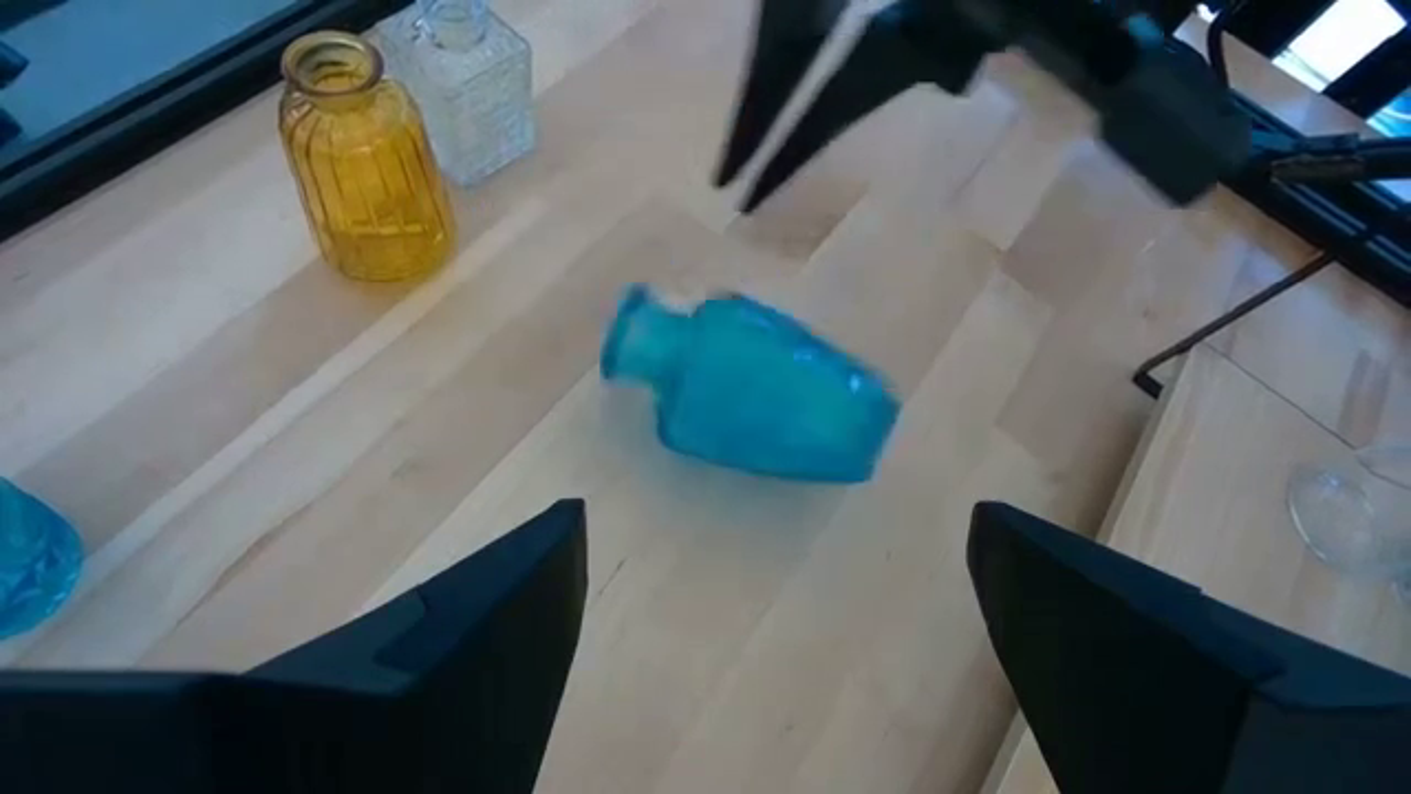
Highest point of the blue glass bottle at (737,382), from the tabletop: 9.1 cm
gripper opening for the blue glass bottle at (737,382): 6.7 cm
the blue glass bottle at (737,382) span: 12.3 cm
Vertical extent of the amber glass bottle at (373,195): 10.9 cm
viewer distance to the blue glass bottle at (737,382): 28.7 cm
